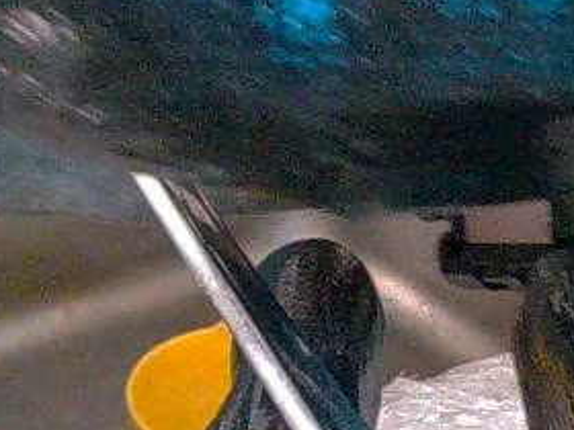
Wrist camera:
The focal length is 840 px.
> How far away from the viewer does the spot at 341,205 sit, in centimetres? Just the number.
6.5
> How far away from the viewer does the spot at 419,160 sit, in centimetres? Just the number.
6.1
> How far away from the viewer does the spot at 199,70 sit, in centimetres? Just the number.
5.8
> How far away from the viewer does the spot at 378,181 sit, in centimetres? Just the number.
6.2
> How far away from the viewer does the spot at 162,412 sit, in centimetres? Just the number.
41.0
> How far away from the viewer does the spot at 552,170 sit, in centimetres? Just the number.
6.5
